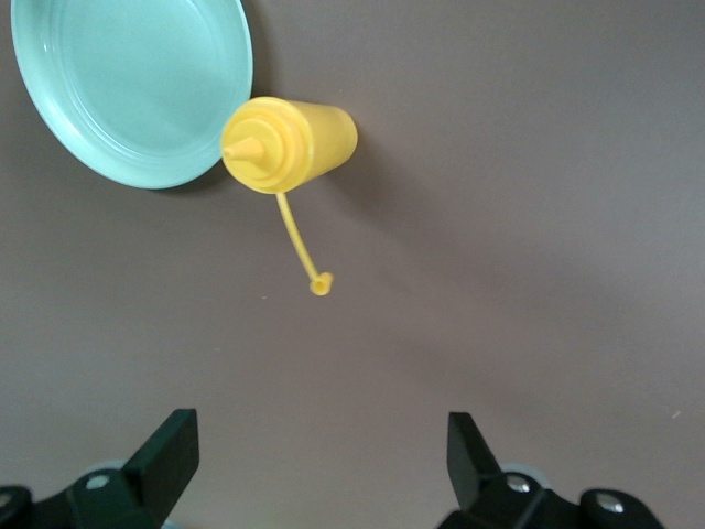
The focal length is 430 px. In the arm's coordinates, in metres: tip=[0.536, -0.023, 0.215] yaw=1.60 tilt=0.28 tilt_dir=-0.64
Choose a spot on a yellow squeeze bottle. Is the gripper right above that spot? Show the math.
Yellow squeeze bottle: pixel (280, 143)
Spot straight below the gripper: (383, 254)
Error right in the picture ~ -0.034 m
Error up in the picture ~ 0.100 m
Picture right, in the arm's axes = (cos(yaw), sin(yaw)) = (cos(1.60), sin(1.60)) = (-0.029, 1.000)
Picture up, in the arm's axes = (-sin(yaw), cos(yaw)) = (-1.000, -0.029)
Move = error right * picture right + error up * picture up = -0.034 * (-0.029, 1.000) + 0.100 * (-1.000, -0.029) = (-0.099, -0.037) m
New position = tip + move = (0.536, -0.023) + (-0.099, -0.037) = (0.437, -0.060) m
Length of the move = sqrt((-0.099)**2 + (-0.037)**2) = 0.106 m
Lined up (within 0.02 m)? 0.106 >= 0.02, so no
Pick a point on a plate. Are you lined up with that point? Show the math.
Plate: pixel (138, 83)
Spot straight below the gripper: (383, 254)
Error right in the picture ~ -0.203 m
Error up in the picture ~ 0.141 m
Picture right, in the arm's axes = (cos(yaw), sin(yaw)) = (cos(1.60), sin(1.60)) = (-0.029, 1.000)
Picture up, in the arm's axes = (-sin(yaw), cos(yaw)) = (-1.000, -0.029)
Move = error right * picture right + error up * picture up = -0.203 * (-0.029, 1.000) + 0.141 * (-1.000, -0.029) = (-0.135, -0.207) m
New position = tip + move = (0.536, -0.023) + (-0.135, -0.207) = (0.401, -0.230) m
Length of the move = sqrt((-0.135)**2 + (-0.207)**2) = 0.247 m
Lined up (within 0.02 m)? 0.247 >= 0.02, so no
